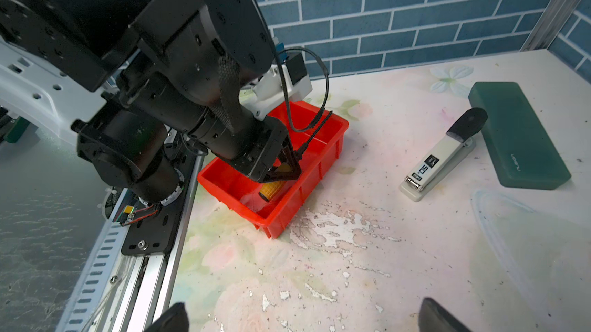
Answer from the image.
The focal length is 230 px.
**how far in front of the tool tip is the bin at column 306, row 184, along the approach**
Moving straight along its axis, the tool tip reaches the level of the bin at column 306, row 184 after 231 mm.

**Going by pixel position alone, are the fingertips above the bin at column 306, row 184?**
No.

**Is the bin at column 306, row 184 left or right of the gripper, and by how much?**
The lateral move that lines the hand up with the bin at column 306, row 184 is 15 mm to the right.

